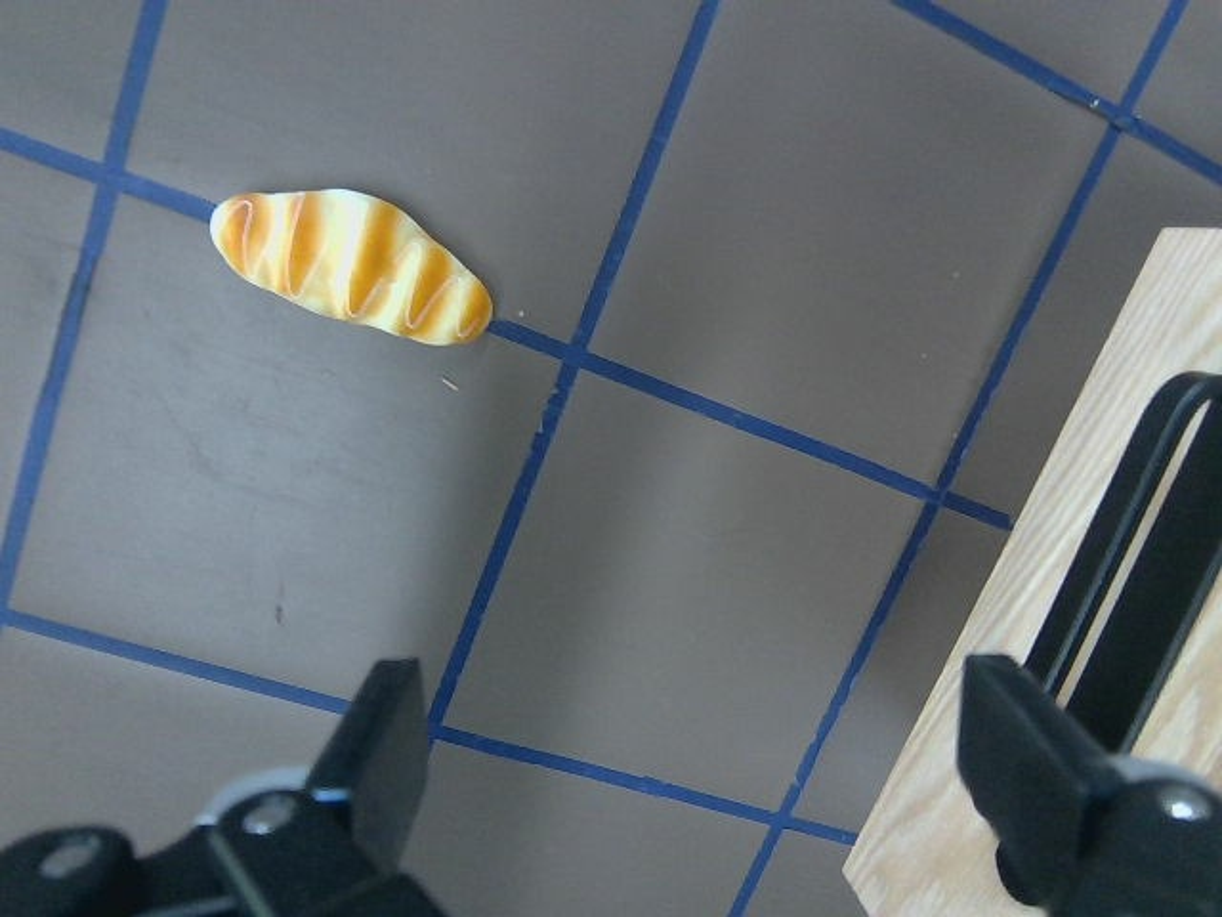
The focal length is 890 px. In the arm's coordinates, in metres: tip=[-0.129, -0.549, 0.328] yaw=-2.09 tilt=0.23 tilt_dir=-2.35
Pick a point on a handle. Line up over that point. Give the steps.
Handle: at (1146, 554)
Spot straight below the gripper: (524, 369)
Offset right in the image ≈ 0.186 m
Offset up in the image ≈ -0.034 m
Image right, in the arm's axes = (cos(yaw), sin(yaw)) = (cos(-2.09), sin(-2.09)) = (-0.496, -0.868)
Image up, in the arm's axes = (-sin(yaw), cos(yaw)) = (0.868, -0.496)
Move = offset right · image right + offset up · image up = 0.186 · (-0.496, -0.868) + (-0.034) · (0.868, -0.496) = (-0.122, -0.145) m
New position = tip + move = (-0.129, -0.549) + (-0.122, -0.145) = (-0.251, -0.694) m
Distance to move = √((-0.122)² + (-0.145)²) = 0.189 m
Lined up already (within 0.02 m)? 0.189 ≥ 0.02, so no
